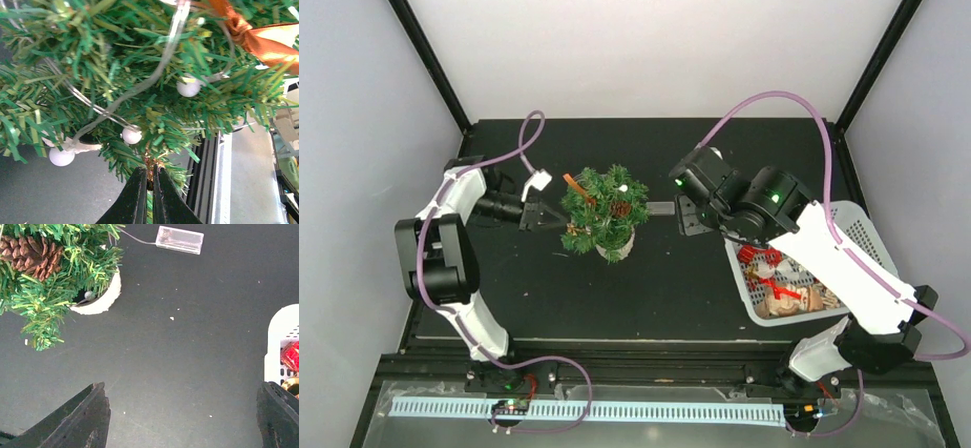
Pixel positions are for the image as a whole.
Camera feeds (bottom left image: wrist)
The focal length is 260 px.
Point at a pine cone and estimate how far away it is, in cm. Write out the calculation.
Location: (29, 255)
Opposite edges: (22, 272), (36, 240)
Size in pixels = sqrt((36 - 22)^2 + (272 - 240)^2) = 35 px
Real size: about 3.0 cm
Distance = focal length * real size / size in pixels = 260 * 3.0 / 35 = 22.3 cm
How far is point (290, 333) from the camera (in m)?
0.370
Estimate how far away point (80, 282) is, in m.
0.239
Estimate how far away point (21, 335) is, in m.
0.423
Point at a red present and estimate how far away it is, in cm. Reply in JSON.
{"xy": [297, 355], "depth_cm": 35.9}
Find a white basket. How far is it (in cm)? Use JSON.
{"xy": [277, 321], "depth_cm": 30.6}
